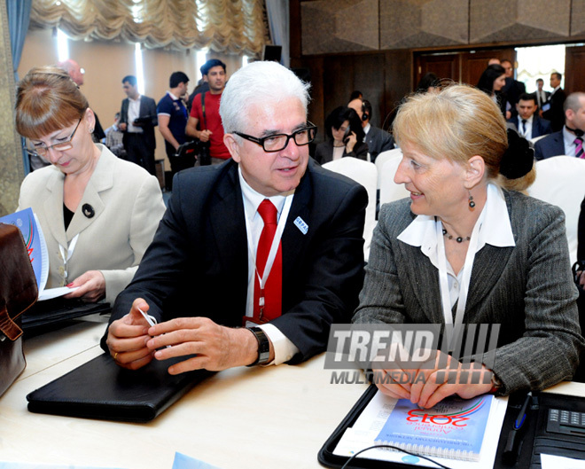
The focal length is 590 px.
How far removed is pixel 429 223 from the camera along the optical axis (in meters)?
1.58

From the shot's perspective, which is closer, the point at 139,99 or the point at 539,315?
the point at 539,315

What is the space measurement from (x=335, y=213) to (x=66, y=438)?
93cm

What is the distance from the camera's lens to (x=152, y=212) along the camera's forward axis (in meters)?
2.17

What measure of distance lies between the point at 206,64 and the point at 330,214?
16.5 ft

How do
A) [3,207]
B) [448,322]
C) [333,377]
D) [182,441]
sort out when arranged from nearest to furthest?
1. [182,441]
2. [333,377]
3. [448,322]
4. [3,207]

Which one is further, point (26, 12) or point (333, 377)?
point (26, 12)

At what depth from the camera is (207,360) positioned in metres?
1.27

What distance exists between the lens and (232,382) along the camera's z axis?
1304 mm

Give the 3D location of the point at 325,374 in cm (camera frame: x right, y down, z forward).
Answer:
(7, 32, 134)

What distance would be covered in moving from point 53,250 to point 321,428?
1414 millimetres

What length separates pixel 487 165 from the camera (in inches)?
58.9

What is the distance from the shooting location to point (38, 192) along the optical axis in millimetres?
2229

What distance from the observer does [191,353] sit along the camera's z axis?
1264 millimetres

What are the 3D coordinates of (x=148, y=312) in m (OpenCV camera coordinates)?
(-0.38, 0.21, 1.57)

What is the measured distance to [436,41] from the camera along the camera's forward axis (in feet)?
33.3

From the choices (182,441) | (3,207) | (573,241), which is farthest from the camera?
(3,207)

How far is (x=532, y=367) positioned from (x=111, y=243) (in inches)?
58.1

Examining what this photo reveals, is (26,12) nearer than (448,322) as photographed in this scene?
No

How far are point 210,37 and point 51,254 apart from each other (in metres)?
8.00

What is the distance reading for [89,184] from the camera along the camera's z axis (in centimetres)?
212

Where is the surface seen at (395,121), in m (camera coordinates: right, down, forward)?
(0.27, -0.29, 1.54)

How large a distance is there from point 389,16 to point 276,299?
9.69 meters
